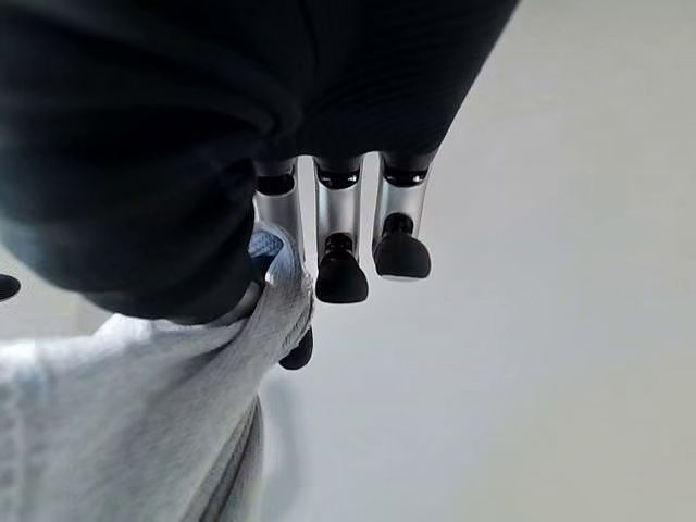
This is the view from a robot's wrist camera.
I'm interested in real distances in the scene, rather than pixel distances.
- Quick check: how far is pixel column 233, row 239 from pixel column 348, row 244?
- approximately 2.8 inches
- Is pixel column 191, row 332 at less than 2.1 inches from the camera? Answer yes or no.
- no
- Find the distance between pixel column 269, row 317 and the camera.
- approximately 3.8 inches
